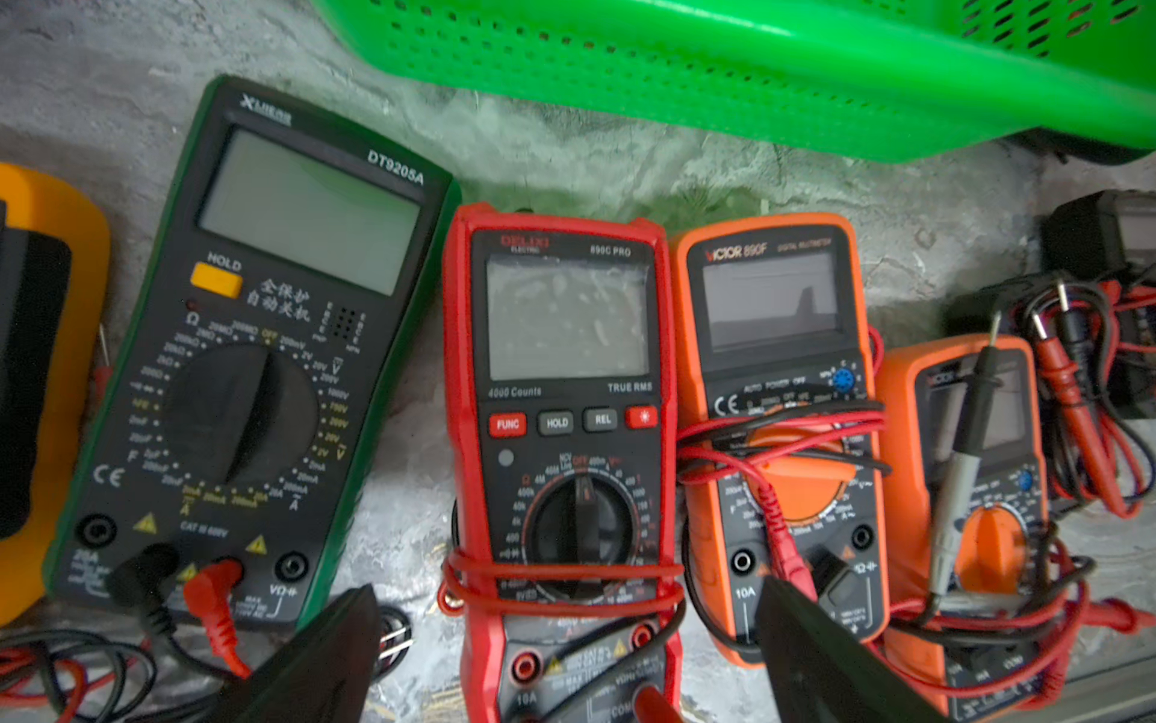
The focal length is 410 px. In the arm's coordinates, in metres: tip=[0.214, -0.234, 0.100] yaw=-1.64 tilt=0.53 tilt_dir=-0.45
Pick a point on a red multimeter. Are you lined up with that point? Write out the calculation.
Red multimeter: at (560, 309)
Spot straight below the gripper: (551, 558)
Gap right in the picture ≈ 0.005 m
Gap up in the picture ≈ 0.070 m
Picture right, in the arm's axes = (cos(yaw), sin(yaw)) = (cos(-1.64), sin(-1.64)) = (-0.069, -0.998)
Picture up, in the arm's axes = (-sin(yaw), cos(yaw)) = (0.998, -0.069)
Move = gap right × picture right + gap up × picture up = 0.005 × (-0.069, -0.998) + 0.070 × (0.998, -0.069) = (0.070, -0.010) m
New position = tip + move = (0.214, -0.234) + (0.070, -0.010) = (0.284, -0.244) m
Length of the move = √(0.070² + (-0.010)²) = 0.071 m
Lined up (within 0.02 m)? 0.071 ≥ 0.02, so no
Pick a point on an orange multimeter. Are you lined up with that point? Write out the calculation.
Orange multimeter: at (772, 342)
Spot straight below the gripper: (551, 558)
Gap right in the picture ≈ 0.093 m
Gap up in the picture ≈ 0.062 m
Picture right, in the arm's axes = (cos(yaw), sin(yaw)) = (cos(-1.64), sin(-1.64)) = (-0.069, -0.998)
Picture up, in the arm's axes = (-sin(yaw), cos(yaw)) = (0.998, -0.069)
Move = gap right × picture right + gap up × picture up = 0.093 × (-0.069, -0.998) + 0.062 × (0.998, -0.069) = (0.055, -0.097) m
New position = tip + move = (0.214, -0.234) + (0.055, -0.097) = (0.269, -0.331) m
Length of the move = √(0.055² + (-0.097)²) = 0.112 m
Lined up (within 0.02 m)? 0.112 ≥ 0.02, so no
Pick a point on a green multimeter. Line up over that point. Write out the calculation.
Green multimeter: at (294, 267)
Spot straight below the gripper: (551, 558)
Gap right in the picture ≈ -0.081 m
Gap up in the picture ≈ 0.085 m
Picture right, in the arm's axes = (cos(yaw), sin(yaw)) = (cos(-1.64), sin(-1.64)) = (-0.069, -0.998)
Picture up, in the arm's axes = (-sin(yaw), cos(yaw)) = (0.998, -0.069)
Move = gap right × picture right + gap up × picture up = -0.081 × (-0.069, -0.998) + 0.085 × (0.998, -0.069) = (0.090, 0.075) m
New position = tip + move = (0.214, -0.234) + (0.090, 0.075) = (0.304, -0.159) m
Length of the move = √(0.090² + 0.075²) = 0.117 m
Lined up already (within 0.02 m)? 0.117 ≥ 0.02, so no
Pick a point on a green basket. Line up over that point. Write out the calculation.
Green basket: at (869, 79)
Spot straight below the gripper: (551, 558)
Gap right in the picture ≈ 0.082 m
Gap up in the picture ≈ 0.123 m
Picture right, in the arm's axes = (cos(yaw), sin(yaw)) = (cos(-1.64), sin(-1.64)) = (-0.069, -0.998)
Picture up, in the arm's axes = (-sin(yaw), cos(yaw)) = (0.998, -0.069)
Move = gap right × picture right + gap up × picture up = 0.082 × (-0.069, -0.998) + 0.123 × (0.998, -0.069) = (0.117, -0.090) m
New position = tip + move = (0.214, -0.234) + (0.117, -0.090) = (0.331, -0.324) m
Length of the move = √(0.117² + (-0.090)²) = 0.148 m
Lined up already (within 0.02 m)? 0.148 ≥ 0.02, so no
